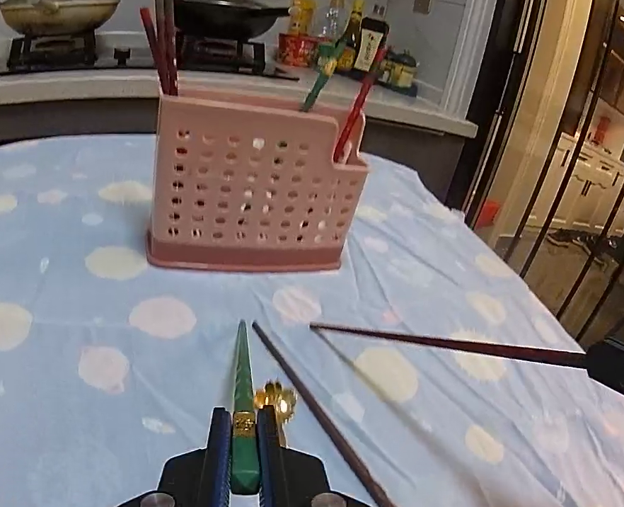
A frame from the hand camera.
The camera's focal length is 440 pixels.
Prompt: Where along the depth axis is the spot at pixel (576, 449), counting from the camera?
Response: 29.1 cm

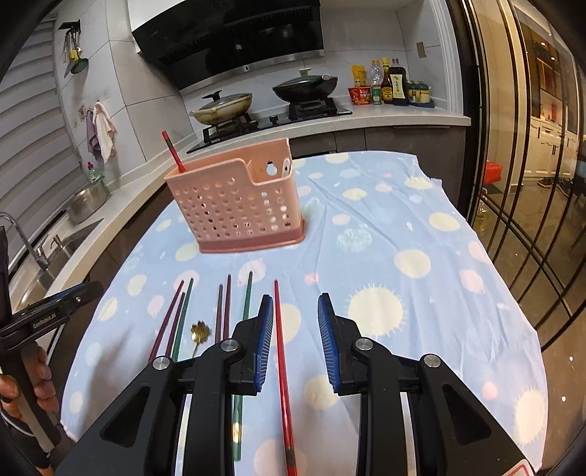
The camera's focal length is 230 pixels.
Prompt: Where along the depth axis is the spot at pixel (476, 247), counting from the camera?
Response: 25.5 cm

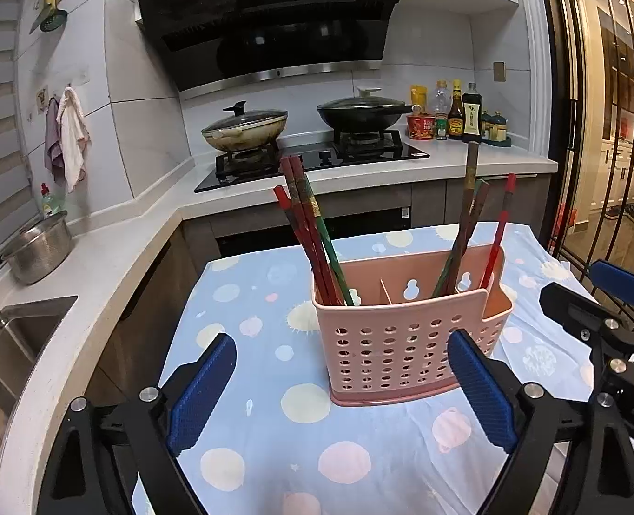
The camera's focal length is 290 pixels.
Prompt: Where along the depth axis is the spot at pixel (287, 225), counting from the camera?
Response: 81.7 cm

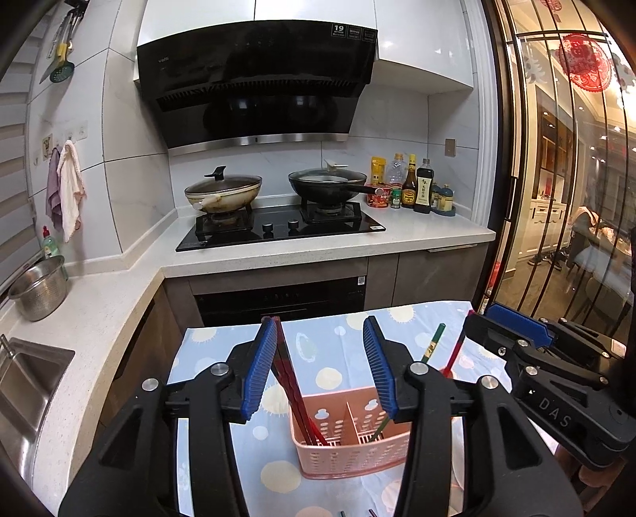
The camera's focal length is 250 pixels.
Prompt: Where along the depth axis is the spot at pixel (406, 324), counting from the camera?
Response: 50.9 cm

